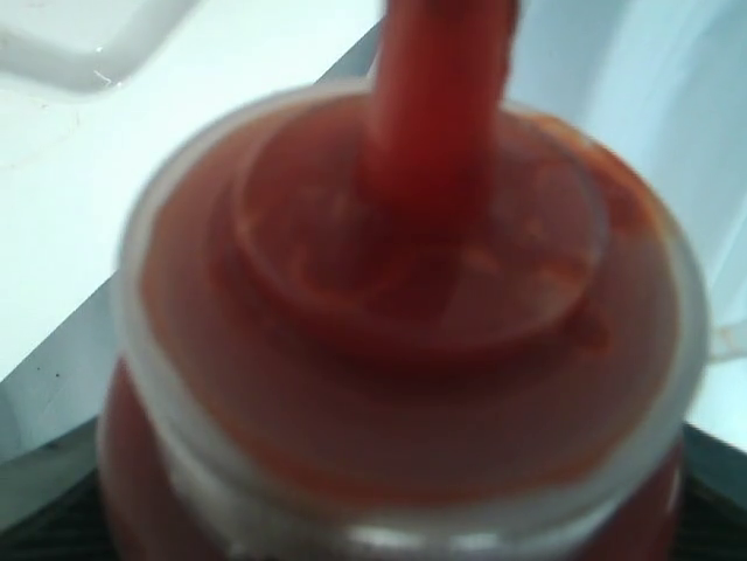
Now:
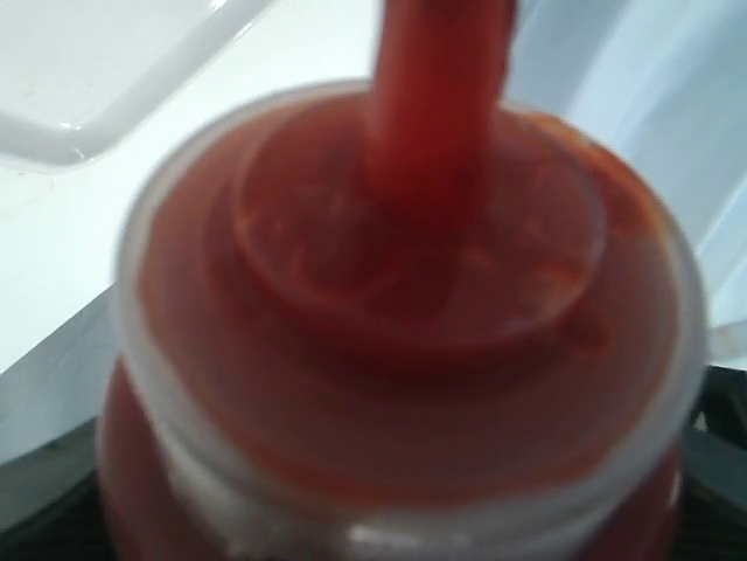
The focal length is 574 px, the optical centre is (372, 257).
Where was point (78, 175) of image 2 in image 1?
[105, 107]
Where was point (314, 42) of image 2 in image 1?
out of view
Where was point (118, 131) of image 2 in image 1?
[141, 54]
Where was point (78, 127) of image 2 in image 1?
[99, 49]
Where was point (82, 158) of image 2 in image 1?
[109, 83]
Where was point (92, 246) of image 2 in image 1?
[128, 189]
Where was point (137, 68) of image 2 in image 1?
out of view
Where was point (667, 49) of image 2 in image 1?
out of view
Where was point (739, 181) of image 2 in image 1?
out of view
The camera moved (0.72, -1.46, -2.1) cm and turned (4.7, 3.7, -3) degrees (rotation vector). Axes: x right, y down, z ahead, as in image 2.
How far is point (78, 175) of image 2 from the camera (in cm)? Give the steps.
In image 1: (105, 107)
Lens distortion: small
Corrected for the turn = (105, 107) rotated by (-4.7, -3.7, 3) degrees = (71, 138)
Disparity in y = 138 - 175 = -37 px
Pixels from centre = 138 - 257 = -119 px
Depth = (focal length * move down - pixels from centre * move ahead) / disparity = (574 * (-1.46) - (-119) * (-2.1)) / (-37) = (-838.04 - 249.9) / (-37) = -1087.94 / (-37) = 29.4 cm
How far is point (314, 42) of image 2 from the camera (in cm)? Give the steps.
In image 1: out of view, so can't triangulate
Depth by eye ~ 35.8 cm
